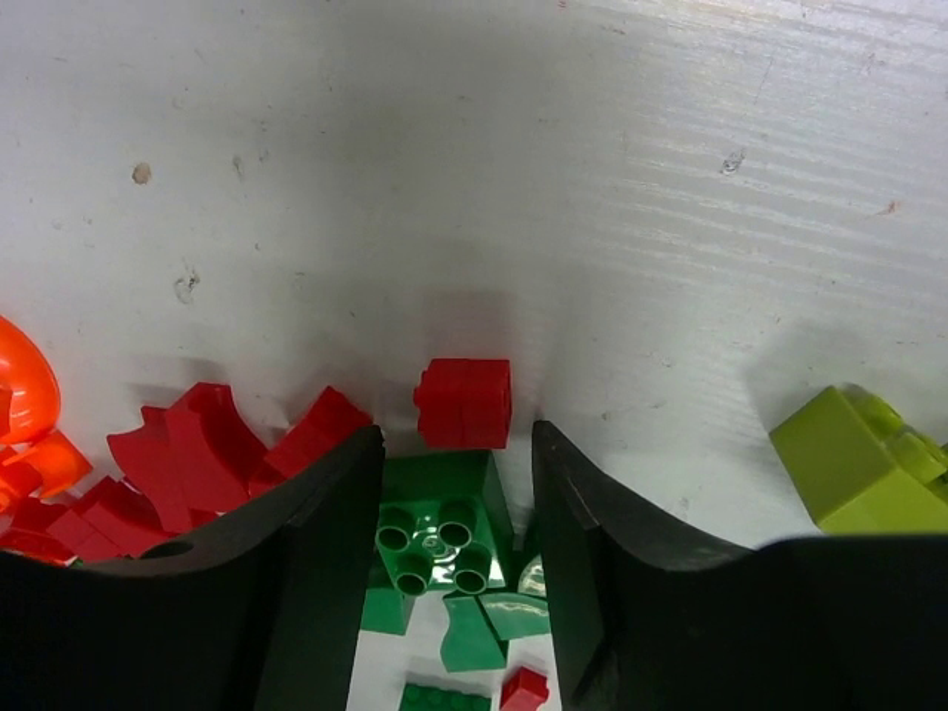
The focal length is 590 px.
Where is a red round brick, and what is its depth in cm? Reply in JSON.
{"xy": [464, 403], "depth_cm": 13.2}
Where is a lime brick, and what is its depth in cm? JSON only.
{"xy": [859, 459], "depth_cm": 11.6}
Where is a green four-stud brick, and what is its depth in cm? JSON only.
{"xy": [437, 526], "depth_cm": 13.9}
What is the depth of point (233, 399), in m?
0.160
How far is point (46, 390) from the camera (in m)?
0.165
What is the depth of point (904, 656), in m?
0.030
